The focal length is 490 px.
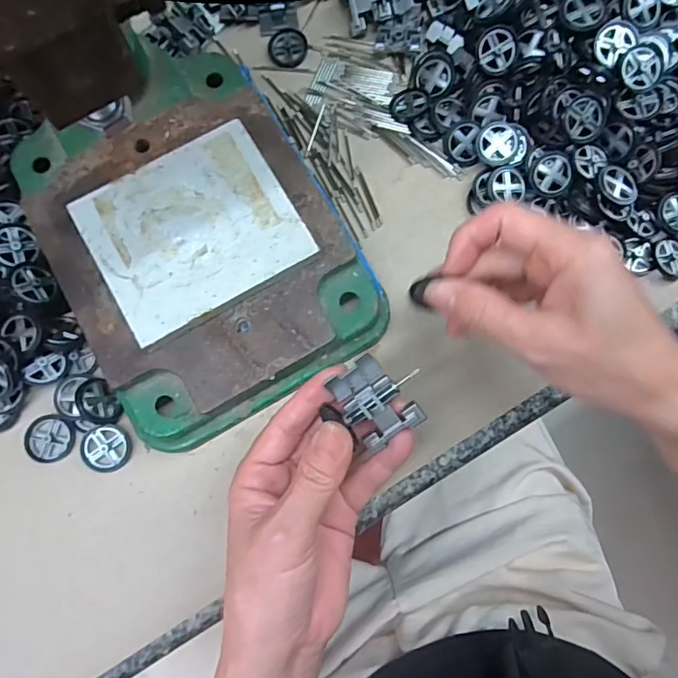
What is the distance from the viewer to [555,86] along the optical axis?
0.989ft

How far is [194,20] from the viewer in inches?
13.03

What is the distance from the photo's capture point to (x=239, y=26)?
35.2cm

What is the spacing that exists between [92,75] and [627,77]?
0.994 feet

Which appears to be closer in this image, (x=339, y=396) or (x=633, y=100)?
(x=339, y=396)

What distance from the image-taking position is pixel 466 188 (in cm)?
32.5

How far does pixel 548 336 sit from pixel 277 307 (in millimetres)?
138

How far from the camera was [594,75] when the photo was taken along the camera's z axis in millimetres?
300

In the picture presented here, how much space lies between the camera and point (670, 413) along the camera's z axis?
209 millimetres

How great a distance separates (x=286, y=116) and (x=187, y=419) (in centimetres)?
21.4

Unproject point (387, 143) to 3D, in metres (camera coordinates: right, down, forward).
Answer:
(0.033, -0.134, 0.332)

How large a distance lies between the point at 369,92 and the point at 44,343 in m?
0.27

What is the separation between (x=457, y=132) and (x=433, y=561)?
341 millimetres

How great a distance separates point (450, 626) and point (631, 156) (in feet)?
1.14

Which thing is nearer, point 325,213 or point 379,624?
point 325,213

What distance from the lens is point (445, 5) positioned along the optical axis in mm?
333

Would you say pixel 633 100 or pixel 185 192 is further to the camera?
pixel 633 100

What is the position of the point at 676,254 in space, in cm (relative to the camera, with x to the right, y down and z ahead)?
(21.4, -5.3, 30.9)

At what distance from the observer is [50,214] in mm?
277

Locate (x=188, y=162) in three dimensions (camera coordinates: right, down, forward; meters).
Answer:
(-0.084, -0.098, 0.271)

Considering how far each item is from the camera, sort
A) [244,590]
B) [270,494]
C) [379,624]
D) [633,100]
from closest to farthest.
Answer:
[244,590] → [270,494] → [633,100] → [379,624]

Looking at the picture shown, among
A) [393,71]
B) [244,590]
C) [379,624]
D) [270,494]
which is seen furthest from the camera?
[379,624]

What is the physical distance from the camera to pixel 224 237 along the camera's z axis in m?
0.26
